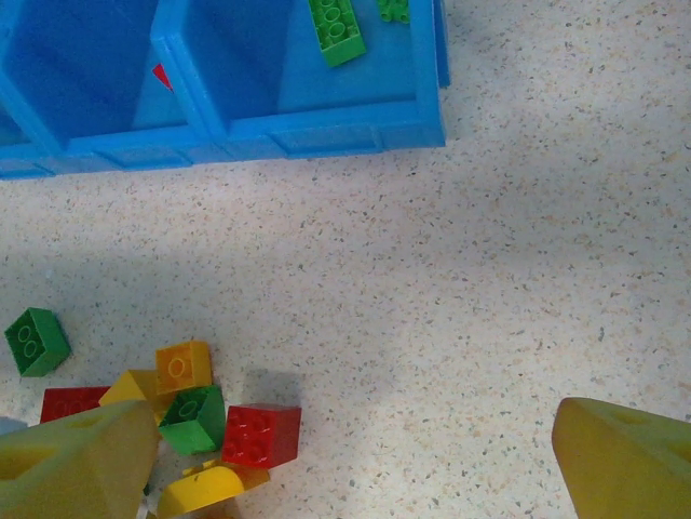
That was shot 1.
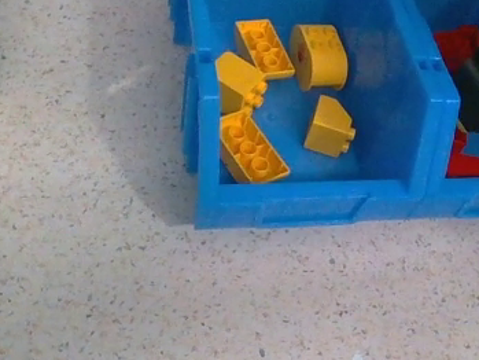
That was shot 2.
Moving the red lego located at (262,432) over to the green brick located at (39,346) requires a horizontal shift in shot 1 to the left.
